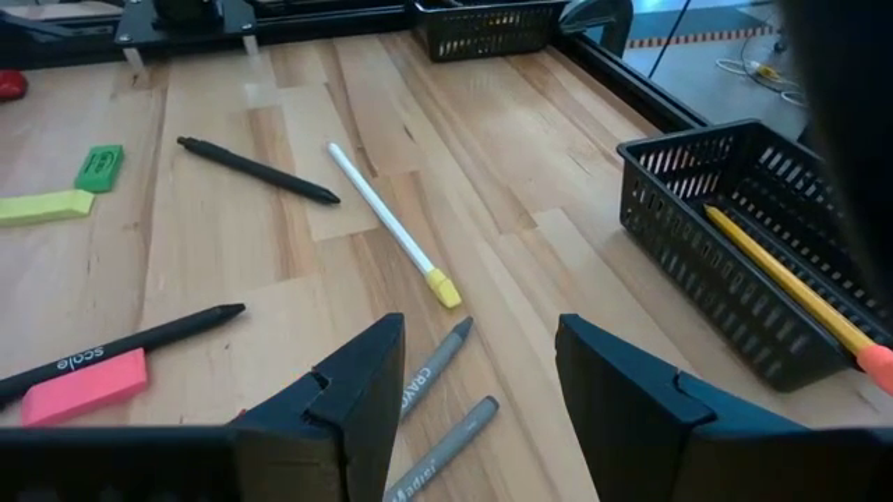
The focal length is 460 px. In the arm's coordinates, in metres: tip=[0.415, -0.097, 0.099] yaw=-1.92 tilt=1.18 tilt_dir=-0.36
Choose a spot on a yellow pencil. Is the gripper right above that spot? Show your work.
Yellow pencil: at (872, 354)
Where the gripper would land: (464, 491)
Error right in the picture ≈ 0.141 m
Error up in the picture ≈ 0.025 m
Picture right, in the arm's axes = (cos(yaw), sin(yaw)) = (cos(-1.92), sin(-1.92)) = (-0.342, -0.940)
Picture up, in the arm's axes = (-sin(yaw), cos(yaw)) = (0.940, -0.342)
Move = error right × picture right + error up × picture up = 0.141 × (-0.342, -0.940) + 0.025 × (0.940, -0.342) = (-0.025, -0.141) m
New position = tip + move = (0.415, -0.097) + (-0.025, -0.141) = (0.390, -0.238) m
Length of the move = √((-0.025)² + (-0.141)²) = 0.143 m
Lined up (within 0.02 m)? 0.143 ≥ 0.02, so no
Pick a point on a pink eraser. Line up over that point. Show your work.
Pink eraser: at (103, 384)
Where the gripper would land: (464, 491)
Error right in the picture ≈ -0.160 m
Error up in the picture ≈ 0.040 m
Picture right, in the arm's axes = (cos(yaw), sin(yaw)) = (cos(-1.92), sin(-1.92)) = (-0.342, -0.940)
Picture up, in the arm's axes = (-sin(yaw), cos(yaw)) = (0.940, -0.342)
Move = error right × picture right + error up × picture up = -0.160 × (-0.342, -0.940) + 0.040 × (0.940, -0.342) = (0.092, 0.137) m
New position = tip + move = (0.415, -0.097) + (0.092, 0.137) = (0.507, 0.040) m
Length of the move = √(0.092² + 0.137²) = 0.165 m
Lined up to begin with (within 0.02 m)? 0.165 ≥ 0.02, so no
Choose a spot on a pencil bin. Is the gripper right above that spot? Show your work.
Pencil bin: at (730, 166)
Where the gripper would land: (464, 491)
Error right in the picture ≈ 0.180 m
Error up in the picture ≈ 0.190 m
Picture right, in the arm's axes = (cos(yaw), sin(yaw)) = (cos(-1.92), sin(-1.92)) = (-0.342, -0.940)
Picture up, in the arm's axes = (-sin(yaw), cos(yaw)) = (0.940, -0.342)
Move = error right × picture right + error up × picture up = 0.180 × (-0.342, -0.940) + 0.190 × (0.940, -0.342) = (0.117, -0.234) m
New position = tip + move = (0.415, -0.097) + (0.117, -0.234) = (0.532, -0.331) m
Length of the move = √(0.117² + (-0.234)²) = 0.262 m
Lined up (within 0.02 m)? 0.262 ≥ 0.02, so no
